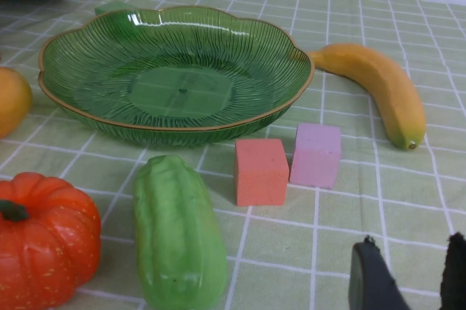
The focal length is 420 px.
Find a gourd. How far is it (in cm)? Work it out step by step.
Pixel: (179, 238)
Endpoints: (134, 242), (220, 232)
Size in pixels = √((220 − 134)² + (242 − 232)²) = 87 px
Actual size ≈ 4.8 cm
Distance from the camera = focal length × actual size / size in pixels = 420 × 4.8 / 87 = 23.2 cm
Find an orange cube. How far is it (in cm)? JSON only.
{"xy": [261, 171], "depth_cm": 28.3}
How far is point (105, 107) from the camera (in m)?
0.387
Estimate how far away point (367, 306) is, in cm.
7.4
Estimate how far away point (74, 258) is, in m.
0.216
